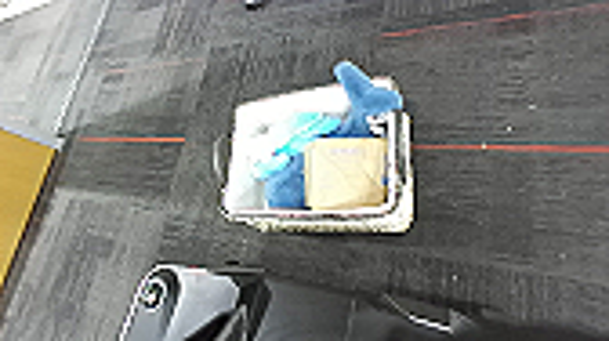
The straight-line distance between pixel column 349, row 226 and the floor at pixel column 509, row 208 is 12.5 inches.
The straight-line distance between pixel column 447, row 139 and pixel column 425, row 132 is 2.0 inches.
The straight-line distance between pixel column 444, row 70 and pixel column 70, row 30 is 77.1 inches.
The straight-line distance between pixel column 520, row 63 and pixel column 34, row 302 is 66.9 inches.
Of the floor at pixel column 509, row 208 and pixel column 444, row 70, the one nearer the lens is the floor at pixel column 509, row 208.
